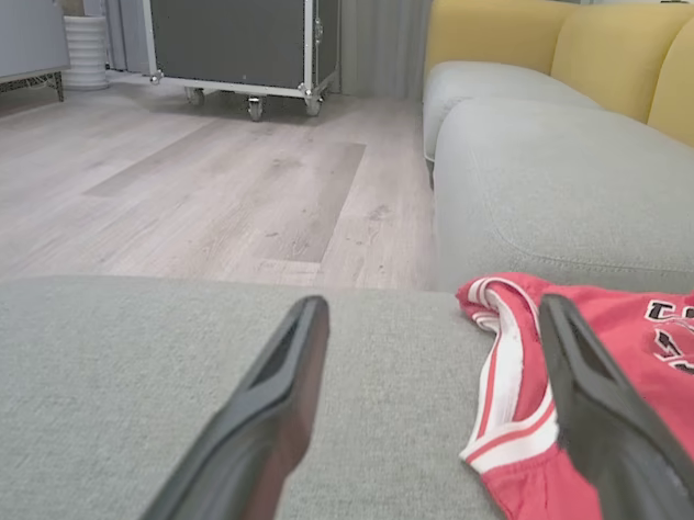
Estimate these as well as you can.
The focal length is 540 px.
Give the 3D distance separating the spot at x=394, y=38 and the spot at x=679, y=149. Use cm. Leave out the unit.
269
Camera distance of the spot at x=210, y=0 in cm? Leave out the unit.
239
The spot at x=343, y=508 or the spot at x=679, y=149, farther from camera?
spot at x=679, y=149
Is the camera more than 500 centimetres away from the spot at x=394, y=38?
no
what is distance between the spot at x=210, y=0 and the spot at x=637, y=425
Use cm. Leave out the unit.
265
